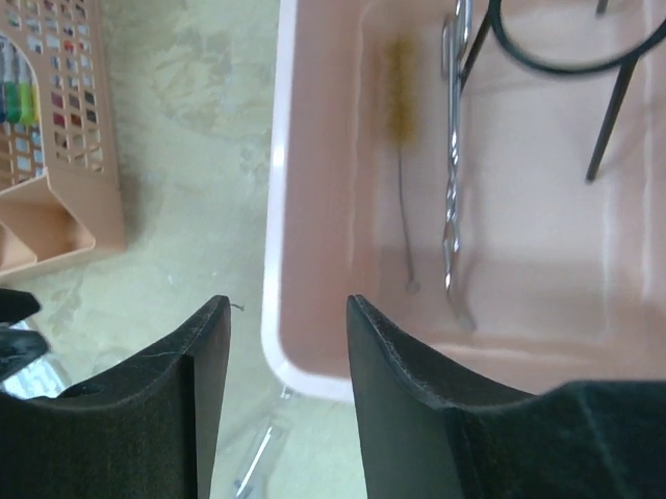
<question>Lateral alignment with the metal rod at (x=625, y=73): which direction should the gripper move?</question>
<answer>right</answer>
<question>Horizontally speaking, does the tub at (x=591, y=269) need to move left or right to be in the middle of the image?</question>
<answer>left</answer>
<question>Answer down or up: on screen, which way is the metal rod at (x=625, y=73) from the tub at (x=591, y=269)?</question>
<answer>up</answer>
